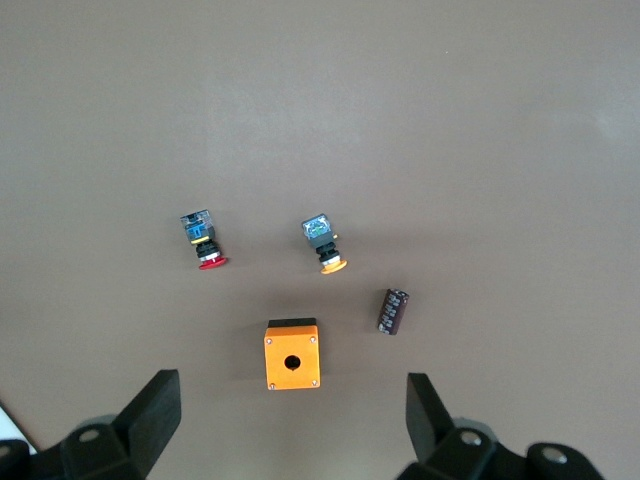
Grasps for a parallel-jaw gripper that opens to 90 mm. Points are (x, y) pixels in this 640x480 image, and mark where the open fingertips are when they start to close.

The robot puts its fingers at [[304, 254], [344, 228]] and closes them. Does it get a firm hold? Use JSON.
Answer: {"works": true}

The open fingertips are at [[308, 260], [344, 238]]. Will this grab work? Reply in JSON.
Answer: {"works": true}

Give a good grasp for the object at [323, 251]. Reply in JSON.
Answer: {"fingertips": [[307, 249], [341, 234]]}

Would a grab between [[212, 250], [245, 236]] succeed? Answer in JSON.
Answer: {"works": false, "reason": "finger_hits_object"}

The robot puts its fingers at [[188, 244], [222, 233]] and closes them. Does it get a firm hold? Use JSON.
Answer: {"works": true}

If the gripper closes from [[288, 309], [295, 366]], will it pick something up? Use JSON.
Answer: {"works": false, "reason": "finger_hits_object"}

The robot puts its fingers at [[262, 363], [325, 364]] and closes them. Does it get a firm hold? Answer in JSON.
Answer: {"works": true}

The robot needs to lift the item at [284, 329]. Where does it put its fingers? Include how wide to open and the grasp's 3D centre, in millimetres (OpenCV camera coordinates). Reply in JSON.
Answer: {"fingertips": [[261, 354], [324, 350]], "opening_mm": 90, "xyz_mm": [-42, 158, 552]}

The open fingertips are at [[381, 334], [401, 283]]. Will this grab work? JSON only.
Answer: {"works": true}

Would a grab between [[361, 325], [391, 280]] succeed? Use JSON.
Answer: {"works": false, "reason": "slips"}

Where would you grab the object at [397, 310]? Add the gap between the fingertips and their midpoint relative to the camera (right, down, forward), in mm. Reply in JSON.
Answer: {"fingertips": [[375, 305], [406, 313]], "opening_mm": 48, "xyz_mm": [102, 101, 575]}

